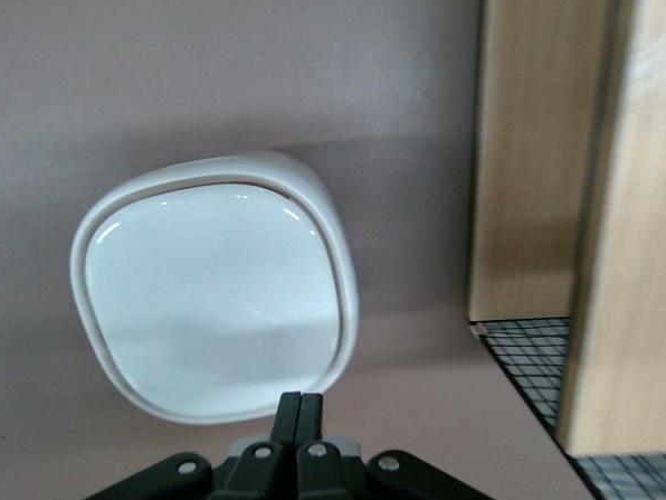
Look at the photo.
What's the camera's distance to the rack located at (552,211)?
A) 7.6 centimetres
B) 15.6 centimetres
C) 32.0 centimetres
C
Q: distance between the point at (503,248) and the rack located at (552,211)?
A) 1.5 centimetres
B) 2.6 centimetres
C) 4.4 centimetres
C
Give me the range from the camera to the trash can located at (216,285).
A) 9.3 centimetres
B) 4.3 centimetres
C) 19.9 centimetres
C
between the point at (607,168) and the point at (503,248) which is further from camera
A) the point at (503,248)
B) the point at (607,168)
A
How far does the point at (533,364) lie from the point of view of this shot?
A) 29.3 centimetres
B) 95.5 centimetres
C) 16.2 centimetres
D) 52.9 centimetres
A
